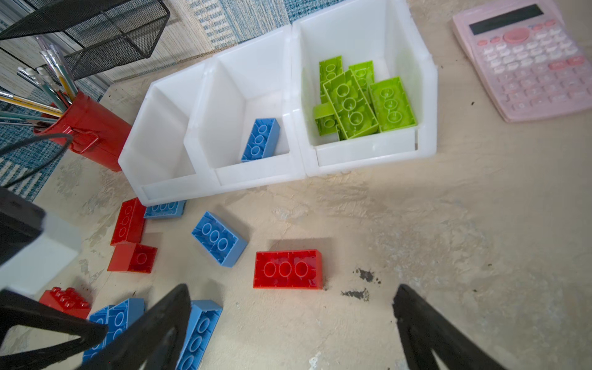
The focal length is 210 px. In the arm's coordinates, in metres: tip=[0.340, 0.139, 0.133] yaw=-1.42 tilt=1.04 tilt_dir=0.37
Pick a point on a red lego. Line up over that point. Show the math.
Red lego: at (288, 269)
Spot straight below the gripper: (336, 307)
Error right in the picture ≈ -0.038 m
Error up in the picture ≈ 0.030 m
Picture right, in the arm's axes = (cos(yaw), sin(yaw)) = (cos(-1.42), sin(-1.42)) = (0.150, -0.989)
Picture up, in the arm's axes = (-sin(yaw), cos(yaw)) = (0.989, 0.150)
Move = error right * picture right + error up * picture up = -0.038 * (0.150, -0.989) + 0.030 * (0.989, 0.150) = (0.024, 0.042) m
Goal = tip + move = (0.340, 0.139) + (0.024, 0.042) = (0.364, 0.181) m
Length of the move = sqrt(0.024^2 + 0.042^2) = 0.048 m
Lined up already (within 0.02 m)? 0.048 >= 0.02, so no
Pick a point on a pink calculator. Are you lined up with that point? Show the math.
Pink calculator: at (533, 67)
Spot straight below the gripper: (336, 307)
Error right in the picture ≈ 0.215 m
Error up in the picture ≈ 0.184 m
Picture right, in the arm's axes = (cos(yaw), sin(yaw)) = (cos(-1.42), sin(-1.42)) = (0.150, -0.989)
Picture up, in the arm's axes = (-sin(yaw), cos(yaw)) = (0.989, 0.150)
Move = error right * picture right + error up * picture up = 0.215 * (0.150, -0.989) + 0.184 * (0.989, 0.150) = (0.214, -0.185) m
Goal = tip + move = (0.340, 0.139) + (0.214, -0.185) = (0.554, -0.046) m
Length of the move = sqrt(0.214^2 + (-0.185)^2) = 0.283 m
Lined up (within 0.02 m)? 0.283 >= 0.02, so no
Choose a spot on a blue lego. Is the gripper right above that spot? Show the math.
Blue lego: at (220, 240)
Spot straight below the gripper: (336, 307)
Error right in the picture ≈ -0.119 m
Error up in the picture ≈ 0.064 m
Picture right, in the arm's axes = (cos(yaw), sin(yaw)) = (cos(-1.42), sin(-1.42)) = (0.150, -0.989)
Picture up, in the arm's axes = (-sin(yaw), cos(yaw)) = (0.989, 0.150)
Move = error right * picture right + error up * picture up = -0.119 * (0.150, -0.989) + 0.064 * (0.989, 0.150) = (0.045, 0.127) m
Goal = tip + move = (0.340, 0.139) + (0.045, 0.127) = (0.385, 0.266) m
Length of the move = sqrt(0.045^2 + 0.127^2) = 0.135 m
Lined up (within 0.02 m)? 0.135 >= 0.02, so no
